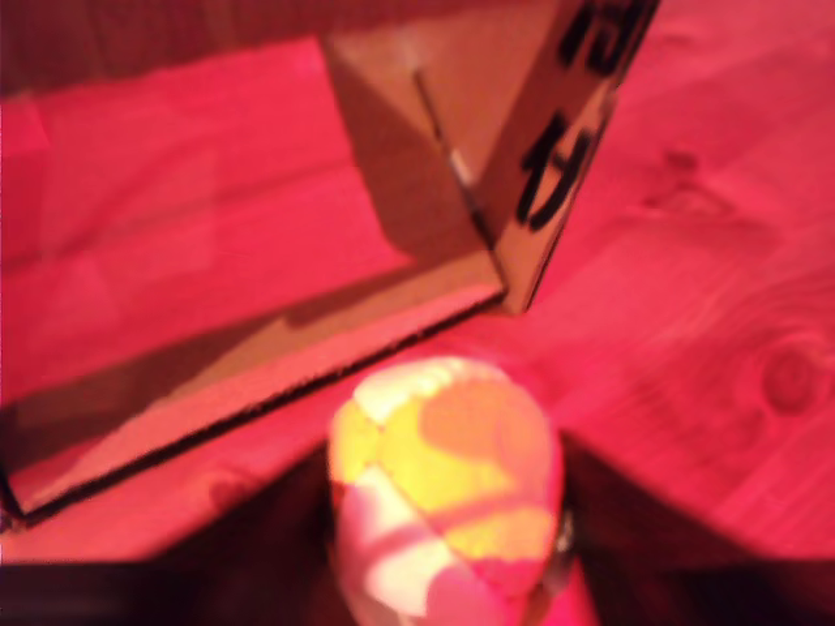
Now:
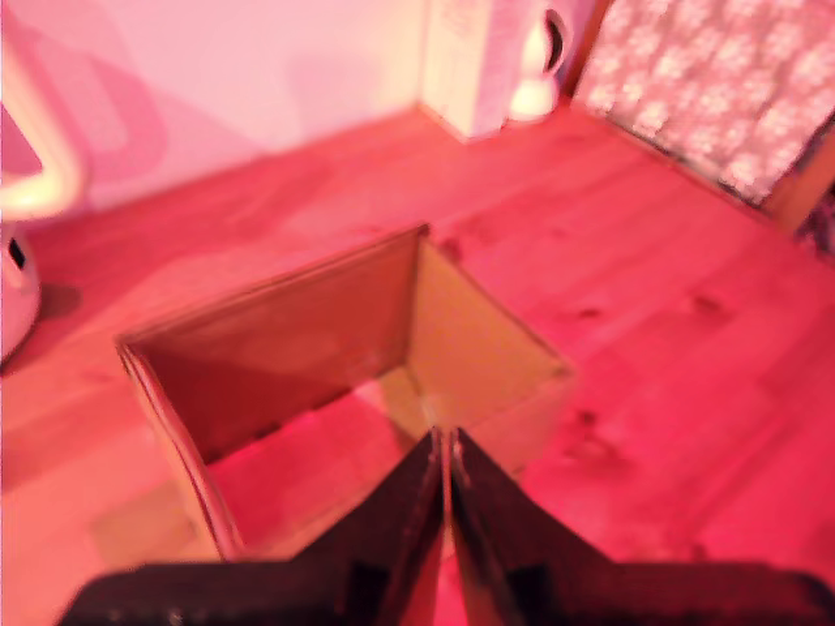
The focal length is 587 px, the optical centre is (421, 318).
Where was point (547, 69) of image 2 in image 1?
out of view
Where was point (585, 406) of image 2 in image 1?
[678, 146]
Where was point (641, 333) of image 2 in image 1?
[762, 70]
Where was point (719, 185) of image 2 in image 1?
out of view
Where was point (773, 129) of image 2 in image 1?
out of view
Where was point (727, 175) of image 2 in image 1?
out of view
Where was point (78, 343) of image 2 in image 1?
out of view
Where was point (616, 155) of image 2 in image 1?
out of view
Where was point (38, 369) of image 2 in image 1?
out of view
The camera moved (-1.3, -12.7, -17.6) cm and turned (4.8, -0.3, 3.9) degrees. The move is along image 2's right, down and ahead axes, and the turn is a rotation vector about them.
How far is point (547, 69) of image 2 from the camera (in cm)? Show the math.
Match in image 1: out of view, so can't triangulate
Depth by eye ~ 66.0 cm
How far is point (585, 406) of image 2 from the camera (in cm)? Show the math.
Match in image 1: (678, 146)
Lens distortion: small
Corrected for the turn = (678, 146) rotated by (-4.8, 0.3, -3.9) degrees = (666, 181)
Disparity in y = 181 - 406 = -225 px
Pixels from centre = 181 - 318 = -137 px
Depth = (focal length * move down - pixels from centre * move ahead) / disparity = (587 * (-12.7) - (-137) * (-17.6)) / (-225) = (-7454.9 - 2411.2) / (-225) = -9866.1 / (-225) = 43.8 cm
